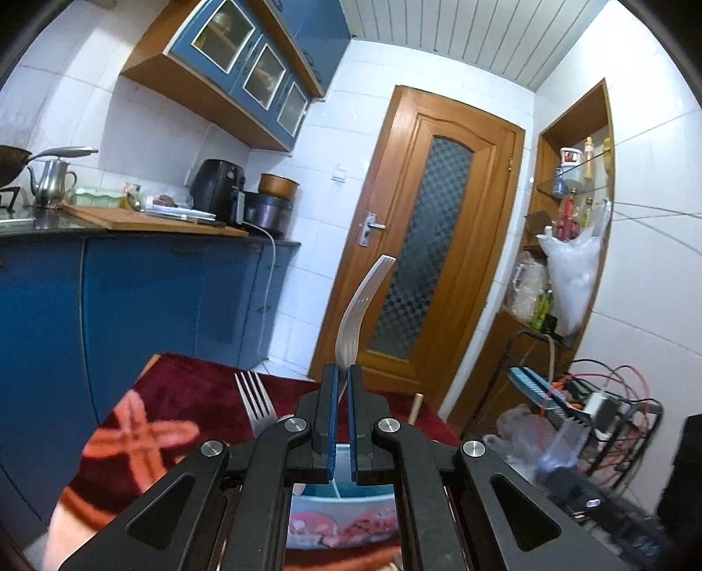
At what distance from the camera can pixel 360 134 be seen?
1.39m

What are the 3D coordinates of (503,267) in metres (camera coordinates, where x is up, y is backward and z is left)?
(0.192, -1.358, -0.903)

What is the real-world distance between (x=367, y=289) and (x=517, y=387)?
57.9 centimetres

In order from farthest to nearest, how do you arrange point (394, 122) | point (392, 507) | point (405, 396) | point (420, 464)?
point (394, 122), point (405, 396), point (392, 507), point (420, 464)

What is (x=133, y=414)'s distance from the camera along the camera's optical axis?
0.821ft

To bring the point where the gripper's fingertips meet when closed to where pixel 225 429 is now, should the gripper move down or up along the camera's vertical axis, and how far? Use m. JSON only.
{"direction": "down", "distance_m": 0.138}

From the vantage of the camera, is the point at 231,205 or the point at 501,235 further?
the point at 501,235

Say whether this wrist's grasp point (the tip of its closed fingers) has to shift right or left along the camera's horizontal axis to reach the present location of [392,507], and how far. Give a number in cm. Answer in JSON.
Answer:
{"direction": "right", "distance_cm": 4.1}

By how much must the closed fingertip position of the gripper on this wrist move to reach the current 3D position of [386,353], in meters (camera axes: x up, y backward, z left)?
(-0.267, -1.398, -0.239)

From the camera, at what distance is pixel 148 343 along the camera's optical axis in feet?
2.08

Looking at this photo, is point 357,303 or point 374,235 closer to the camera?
point 357,303

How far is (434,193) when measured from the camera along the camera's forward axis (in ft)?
4.39

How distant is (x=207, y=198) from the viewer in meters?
0.98

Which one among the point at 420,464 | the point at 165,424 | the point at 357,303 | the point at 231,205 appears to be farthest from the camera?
the point at 231,205

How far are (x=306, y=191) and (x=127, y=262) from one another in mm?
1195

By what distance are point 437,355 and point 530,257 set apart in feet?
2.49

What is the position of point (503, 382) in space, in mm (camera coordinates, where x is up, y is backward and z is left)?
(-275, -773, -531)

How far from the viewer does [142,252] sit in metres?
0.53

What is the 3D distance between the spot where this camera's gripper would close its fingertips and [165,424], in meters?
0.30

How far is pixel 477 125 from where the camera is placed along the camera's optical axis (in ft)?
4.02

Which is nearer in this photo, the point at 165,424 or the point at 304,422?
the point at 304,422

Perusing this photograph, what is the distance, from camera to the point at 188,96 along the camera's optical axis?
0.73 metres

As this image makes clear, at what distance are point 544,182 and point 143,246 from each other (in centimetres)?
173.4

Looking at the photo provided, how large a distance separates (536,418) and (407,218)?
1.16m

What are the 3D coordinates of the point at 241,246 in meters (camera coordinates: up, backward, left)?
(0.214, -1.002, 0.409)

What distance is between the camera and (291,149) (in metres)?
1.45

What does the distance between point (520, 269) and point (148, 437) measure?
1478 millimetres
